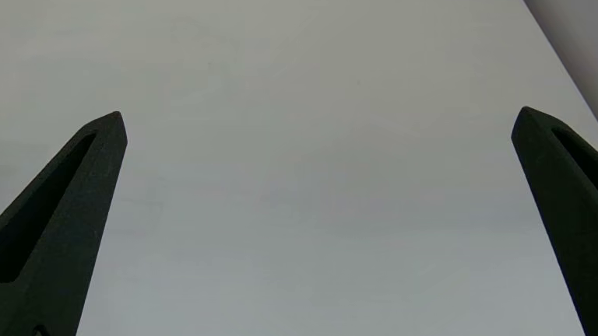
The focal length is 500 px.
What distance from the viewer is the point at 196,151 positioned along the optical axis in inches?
17.49

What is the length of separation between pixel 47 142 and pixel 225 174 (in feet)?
0.554

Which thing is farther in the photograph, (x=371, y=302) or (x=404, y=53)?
(x=404, y=53)

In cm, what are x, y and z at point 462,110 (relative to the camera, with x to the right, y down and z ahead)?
(16.0, -5.7, 50.4)

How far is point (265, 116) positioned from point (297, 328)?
0.715 ft

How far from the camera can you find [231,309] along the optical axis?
339 mm

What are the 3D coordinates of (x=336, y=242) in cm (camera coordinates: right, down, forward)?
(2.8, 5.6, 38.3)

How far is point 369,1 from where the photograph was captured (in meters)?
0.653

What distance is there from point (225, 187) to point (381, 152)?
0.144m

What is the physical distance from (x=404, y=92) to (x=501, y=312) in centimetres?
24.6

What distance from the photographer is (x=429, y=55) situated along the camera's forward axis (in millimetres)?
571

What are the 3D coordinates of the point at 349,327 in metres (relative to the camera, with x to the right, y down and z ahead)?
(0.032, 0.104, 0.335)

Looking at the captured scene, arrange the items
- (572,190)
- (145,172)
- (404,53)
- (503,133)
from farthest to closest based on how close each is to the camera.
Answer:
(404,53) → (503,133) → (145,172) → (572,190)

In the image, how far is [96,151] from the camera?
4.02 inches

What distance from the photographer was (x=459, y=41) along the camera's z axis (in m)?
0.595

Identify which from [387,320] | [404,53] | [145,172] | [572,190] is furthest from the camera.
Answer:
[404,53]

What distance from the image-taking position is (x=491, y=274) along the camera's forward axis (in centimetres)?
37.1

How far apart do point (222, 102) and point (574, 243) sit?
0.424 metres

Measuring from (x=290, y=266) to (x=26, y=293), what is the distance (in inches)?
11.86

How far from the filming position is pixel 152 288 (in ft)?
1.137

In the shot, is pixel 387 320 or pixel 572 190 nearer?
pixel 572 190

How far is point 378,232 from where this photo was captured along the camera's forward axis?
393mm

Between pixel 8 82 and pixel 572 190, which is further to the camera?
pixel 8 82
